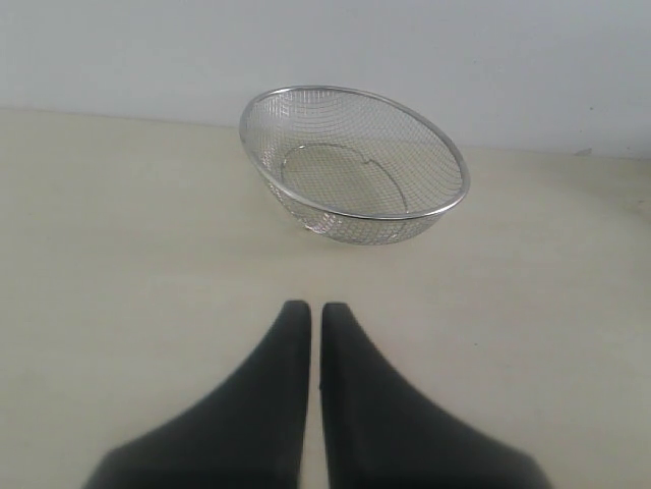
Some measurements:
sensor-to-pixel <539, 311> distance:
41.8 cm
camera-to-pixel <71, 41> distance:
58.9 cm
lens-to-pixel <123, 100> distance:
64.1 cm
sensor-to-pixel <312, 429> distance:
10.3 cm
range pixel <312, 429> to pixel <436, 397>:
25.8 cm
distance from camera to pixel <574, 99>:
64.1 cm
